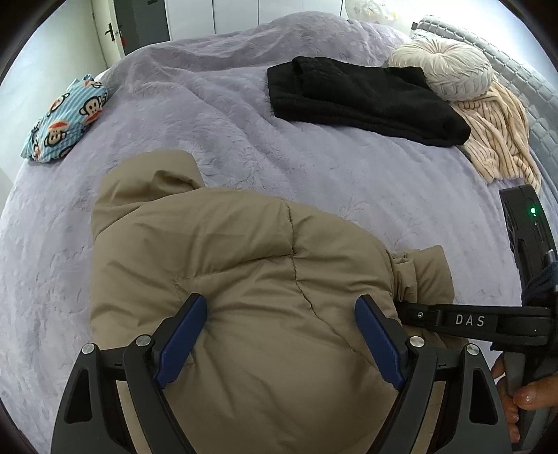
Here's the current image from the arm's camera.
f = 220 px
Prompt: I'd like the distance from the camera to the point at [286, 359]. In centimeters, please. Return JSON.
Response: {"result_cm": 10.0}

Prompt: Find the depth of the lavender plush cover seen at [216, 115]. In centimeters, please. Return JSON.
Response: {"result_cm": 33.6}

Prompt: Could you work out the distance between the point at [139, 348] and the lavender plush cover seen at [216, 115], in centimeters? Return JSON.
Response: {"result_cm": 38.4}

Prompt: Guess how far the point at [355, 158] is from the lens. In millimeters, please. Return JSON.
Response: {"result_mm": 303}

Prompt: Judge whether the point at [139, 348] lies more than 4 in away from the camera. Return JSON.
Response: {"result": false}

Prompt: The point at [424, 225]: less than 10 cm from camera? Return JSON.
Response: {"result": false}

